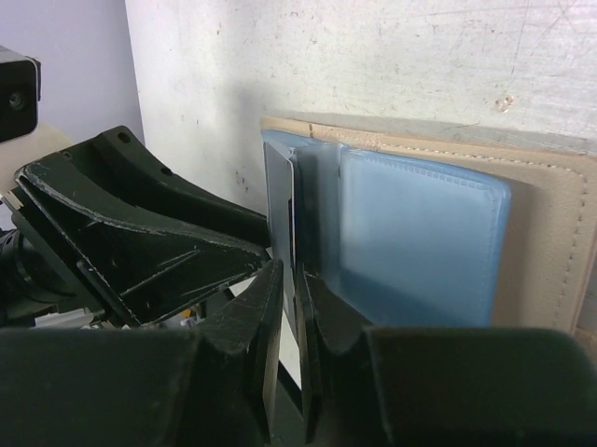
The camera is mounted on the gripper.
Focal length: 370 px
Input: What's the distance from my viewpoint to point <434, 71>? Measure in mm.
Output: 108
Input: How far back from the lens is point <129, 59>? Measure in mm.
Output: 630
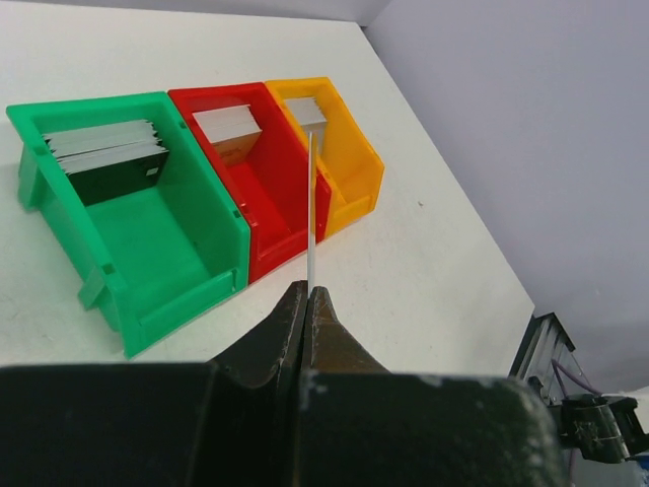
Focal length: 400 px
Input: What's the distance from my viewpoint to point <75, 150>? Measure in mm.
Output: 294
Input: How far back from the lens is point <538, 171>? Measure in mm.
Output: 768
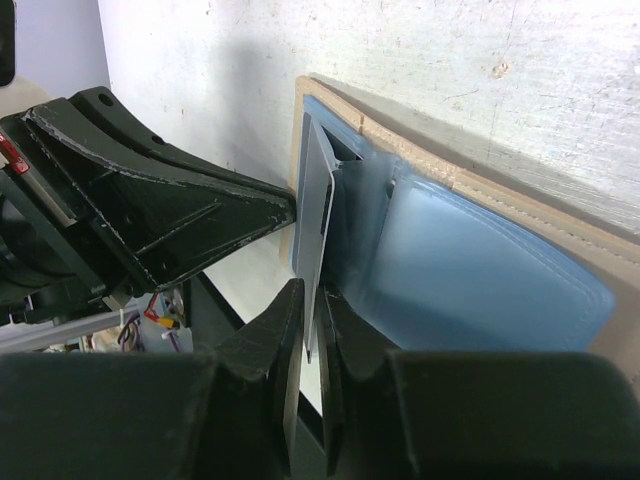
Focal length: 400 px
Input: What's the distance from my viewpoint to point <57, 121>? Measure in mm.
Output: 166
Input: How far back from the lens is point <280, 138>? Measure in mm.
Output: 206
